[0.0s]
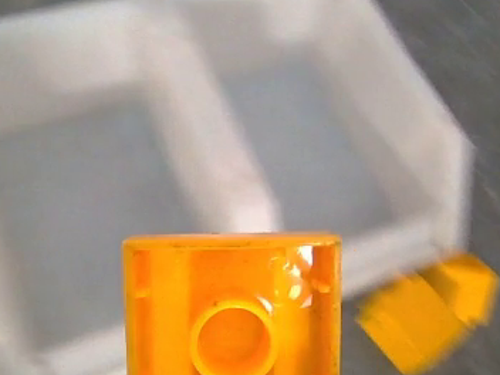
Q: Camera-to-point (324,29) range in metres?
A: 0.358
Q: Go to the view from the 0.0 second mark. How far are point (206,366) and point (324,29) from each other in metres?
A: 0.315
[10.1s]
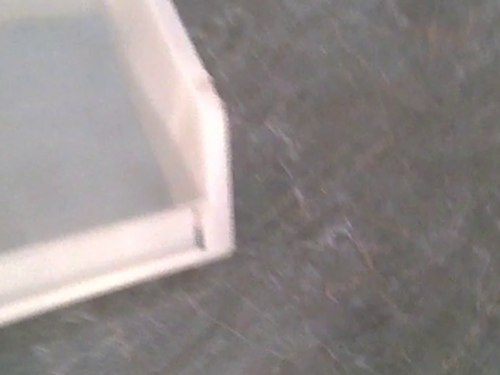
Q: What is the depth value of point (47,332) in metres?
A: 0.242
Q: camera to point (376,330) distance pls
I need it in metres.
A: 0.285
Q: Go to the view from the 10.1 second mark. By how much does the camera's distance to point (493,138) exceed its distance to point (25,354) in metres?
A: 0.136
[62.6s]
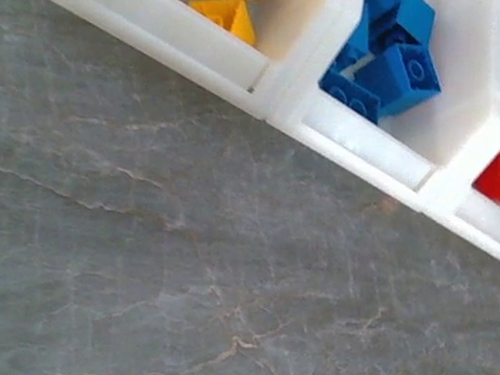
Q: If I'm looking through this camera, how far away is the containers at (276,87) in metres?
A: 0.287
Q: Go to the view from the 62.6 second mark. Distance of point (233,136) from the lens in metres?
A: 0.317
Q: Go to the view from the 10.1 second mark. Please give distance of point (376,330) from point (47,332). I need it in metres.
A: 0.162
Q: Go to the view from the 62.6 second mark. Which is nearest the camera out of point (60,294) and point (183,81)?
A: point (60,294)
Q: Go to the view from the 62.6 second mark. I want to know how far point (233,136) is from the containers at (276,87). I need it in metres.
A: 0.044
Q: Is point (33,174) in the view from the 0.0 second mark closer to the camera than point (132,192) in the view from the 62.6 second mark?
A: nope
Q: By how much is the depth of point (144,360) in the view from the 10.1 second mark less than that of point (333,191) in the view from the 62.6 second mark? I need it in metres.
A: 0.099
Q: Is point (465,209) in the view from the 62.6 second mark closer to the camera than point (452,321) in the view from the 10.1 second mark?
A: nope
